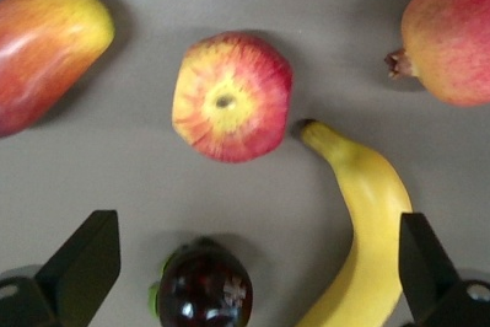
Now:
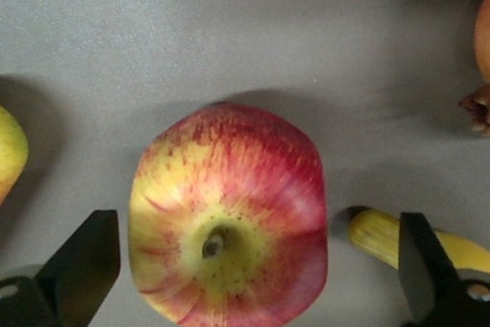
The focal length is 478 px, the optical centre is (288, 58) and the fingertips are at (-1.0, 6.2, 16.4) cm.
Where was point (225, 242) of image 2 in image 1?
[230, 102]
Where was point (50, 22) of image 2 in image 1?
out of view
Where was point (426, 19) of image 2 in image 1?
[377, 5]
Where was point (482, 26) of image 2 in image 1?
[404, 13]
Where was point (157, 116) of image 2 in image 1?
[194, 34]
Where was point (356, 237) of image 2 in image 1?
[306, 136]
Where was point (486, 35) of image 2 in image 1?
[405, 18]
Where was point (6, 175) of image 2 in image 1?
[101, 46]
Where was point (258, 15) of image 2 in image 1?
out of view
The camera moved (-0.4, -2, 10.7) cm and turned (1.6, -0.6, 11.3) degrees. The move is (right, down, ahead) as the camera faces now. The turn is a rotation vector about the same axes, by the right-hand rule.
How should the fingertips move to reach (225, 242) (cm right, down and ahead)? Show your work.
In image 1: (230, 102)
Lens distortion: small
Without the rotation = (230, 102) rotated by (-1.6, 0.6, -11.3) degrees = (246, 125)
Parallax in y = 125 - 242 = -117 px
Pixels from centre = 125 - 58 = 67 px
Depth = (focal length * move down - pixels from centre * move ahead) / parallax = (478 * (-2) - 67 * 10.7) / (-117) = (-956 - 716.9) / (-117) = -1672.9 / (-117) = 14.3 cm
Right of the camera = (x - centre x) * depth / focal length = (225 - 288) * 14.3 / 478 = -1.9 cm
Down from the camera = (y - centre y) * depth / focal length = (242 - 58) * 14.3 / 478 = 5.5 cm
From the fingertips = (right, down, depth) - fingertips = (-1.9, 5.5, 14.3) - (-1.0, 6.2, 16.4) = (-0.9, -0.7, -2.1) cm
Between the fingers? yes
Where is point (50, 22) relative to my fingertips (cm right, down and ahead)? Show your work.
In image 1: out of view, so can't triangulate
Estimated depth ≈ 19.4 cm
Right of the camera = (x - centre x) * depth / focal length = (50 - 288) * 19.4 / 478 = -9.7 cm
Down from the camera = (y - centre y) * depth / focal length = (22 - 58) * 19.4 / 478 = -1.5 cm
From the fingertips = (right, down, depth) - fingertips = (-9.7, -1.5, 19.4) - (-1.0, 6.2, 16.4) = (-8.7, -7.7, 3.0) cm
Between the fingers? no
